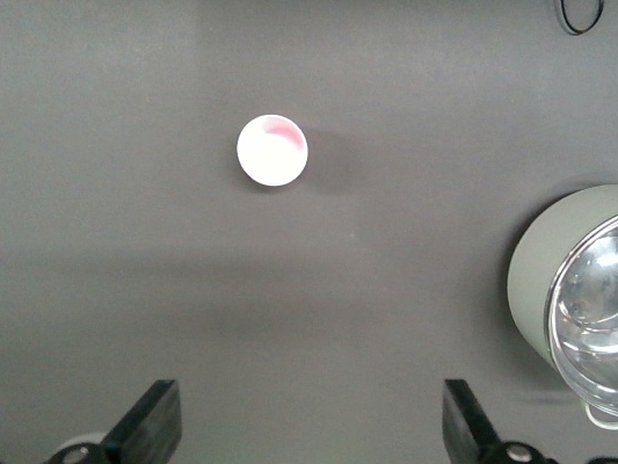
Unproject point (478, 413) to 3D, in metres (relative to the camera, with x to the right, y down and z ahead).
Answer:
(0.047, 0.051, 0.122)

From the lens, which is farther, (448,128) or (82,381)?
(82,381)

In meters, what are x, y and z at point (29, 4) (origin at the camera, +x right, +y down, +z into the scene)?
(-0.336, -0.274, 0.556)

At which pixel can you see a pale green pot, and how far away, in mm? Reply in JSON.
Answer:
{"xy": [532, 272], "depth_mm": 507}

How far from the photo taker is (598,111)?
1.762ft

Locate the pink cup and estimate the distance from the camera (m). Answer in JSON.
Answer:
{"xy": [273, 150], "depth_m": 0.564}

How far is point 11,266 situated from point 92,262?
11.5cm

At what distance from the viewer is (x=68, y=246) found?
24.51 inches

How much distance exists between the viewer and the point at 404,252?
0.594 meters

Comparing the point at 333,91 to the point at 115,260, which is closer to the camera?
the point at 333,91

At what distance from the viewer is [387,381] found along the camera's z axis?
0.637m

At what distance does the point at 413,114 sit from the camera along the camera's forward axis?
1.816 ft

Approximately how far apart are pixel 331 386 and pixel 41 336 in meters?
0.422

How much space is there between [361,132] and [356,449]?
1.521 ft

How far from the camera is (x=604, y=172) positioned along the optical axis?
1.813 ft

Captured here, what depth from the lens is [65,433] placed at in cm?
69.1

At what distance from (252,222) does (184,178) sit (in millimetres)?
103

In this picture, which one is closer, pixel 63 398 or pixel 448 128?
pixel 448 128

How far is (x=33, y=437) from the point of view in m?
0.696
